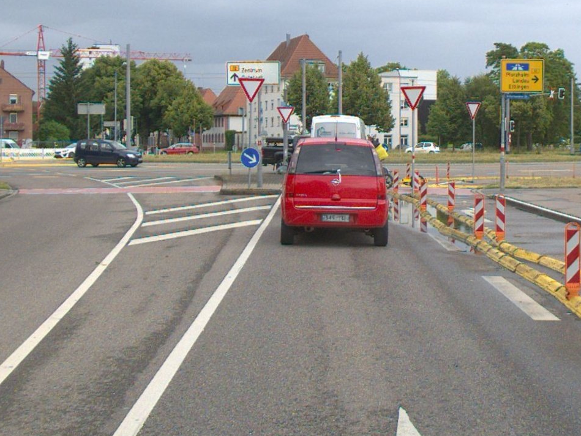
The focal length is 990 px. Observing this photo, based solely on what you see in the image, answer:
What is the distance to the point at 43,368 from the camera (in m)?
6.94

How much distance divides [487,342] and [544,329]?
3.31ft

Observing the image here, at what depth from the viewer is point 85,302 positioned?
32.4 ft

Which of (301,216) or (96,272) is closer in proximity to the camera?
(96,272)

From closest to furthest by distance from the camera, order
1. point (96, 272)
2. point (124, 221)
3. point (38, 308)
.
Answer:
point (38, 308), point (96, 272), point (124, 221)

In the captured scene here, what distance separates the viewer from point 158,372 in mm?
6703

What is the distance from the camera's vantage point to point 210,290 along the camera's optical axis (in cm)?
1038

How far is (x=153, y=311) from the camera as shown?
30.1 ft

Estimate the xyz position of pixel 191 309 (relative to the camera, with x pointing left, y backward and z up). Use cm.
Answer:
(91, -929, -80)

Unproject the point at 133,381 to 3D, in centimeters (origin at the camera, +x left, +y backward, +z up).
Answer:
(98, -638, -97)

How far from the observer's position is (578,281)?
1111 cm

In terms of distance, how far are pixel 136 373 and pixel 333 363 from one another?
1.36 metres

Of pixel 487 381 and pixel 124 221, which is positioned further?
pixel 124 221

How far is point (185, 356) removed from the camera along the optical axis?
7.16 metres

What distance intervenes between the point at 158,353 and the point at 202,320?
1221 millimetres

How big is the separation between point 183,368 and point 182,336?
115cm

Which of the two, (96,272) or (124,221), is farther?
(124,221)

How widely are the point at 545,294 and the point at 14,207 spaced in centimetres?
1983

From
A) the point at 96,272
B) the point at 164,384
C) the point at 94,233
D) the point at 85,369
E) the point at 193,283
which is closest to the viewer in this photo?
the point at 164,384

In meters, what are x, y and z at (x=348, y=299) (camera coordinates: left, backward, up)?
(-0.58, -9.90, -0.78)

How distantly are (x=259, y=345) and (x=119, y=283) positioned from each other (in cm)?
395

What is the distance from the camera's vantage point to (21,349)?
25.3ft

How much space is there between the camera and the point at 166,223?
1998 cm
